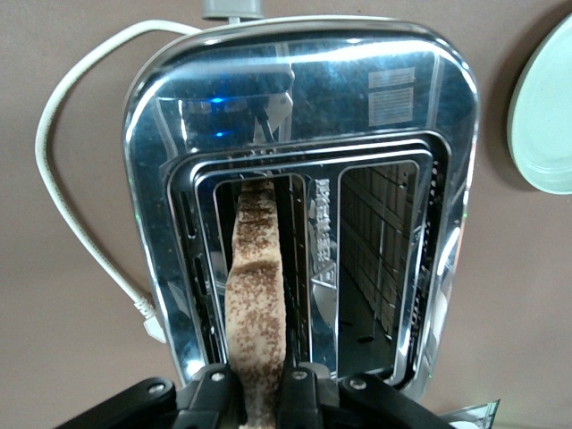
(1) Between the surface at x=337, y=202 and the surface at x=514, y=243, which is further from where the shot was taken?
Solution: The surface at x=514, y=243.
(2) Quick one: depth of the surface at x=404, y=127? A rough figure will do.
Solution: 0.14 m.
(3) Tell me the distance between the surface at x=404, y=127 and the surface at x=514, y=243. A rough figure will do.
Solution: 0.38 m.
(4) Which one is closer to the lens, the surface at x=167, y=156 or the surface at x=553, y=236, in this image?
Solution: The surface at x=167, y=156.
(5) Is distance camera to the surface at x=496, y=112 smaller than 0.76 m?
Solution: Yep.
(6) the depth at the surface at x=91, y=330? A rough figure will do.
Solution: 0.36 m.
